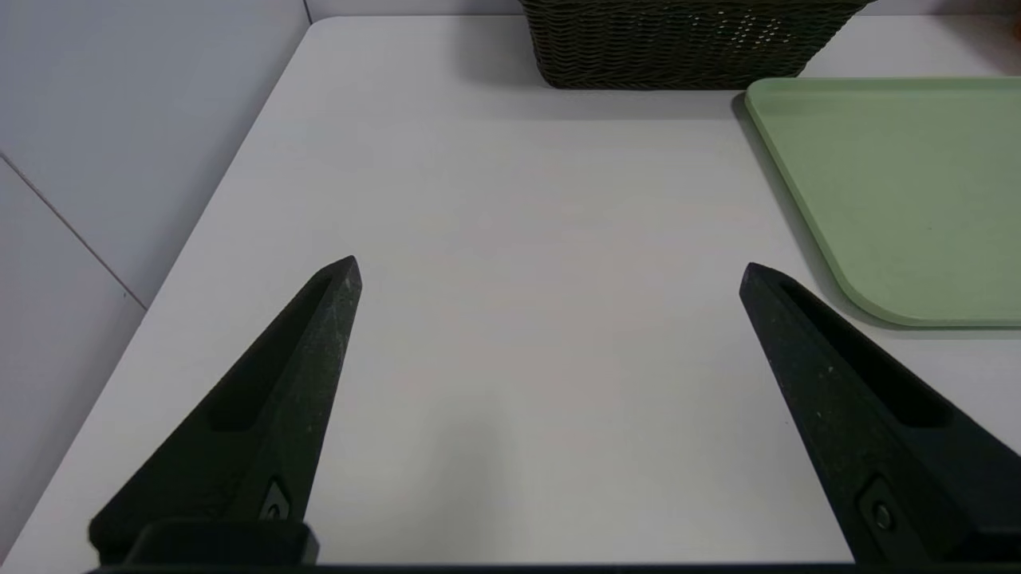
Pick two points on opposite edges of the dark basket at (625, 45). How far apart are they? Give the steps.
Actual size ≈ 23.9 cm
Edge pixels: (534, 44), (824, 44)
Apparent size = 824 - 534 = 290 px
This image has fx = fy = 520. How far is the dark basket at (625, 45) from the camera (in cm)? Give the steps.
Depth = focal length · actual size / apparent size = 520 · 23.9 / 290 = 42.9 cm
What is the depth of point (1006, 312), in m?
0.302
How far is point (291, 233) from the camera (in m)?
0.351
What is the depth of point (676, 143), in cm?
41.3
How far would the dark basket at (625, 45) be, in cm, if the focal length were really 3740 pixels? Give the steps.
Depth = focal length · actual size / apparent size = 3740 · 23.9 / 290 = 308.2 cm
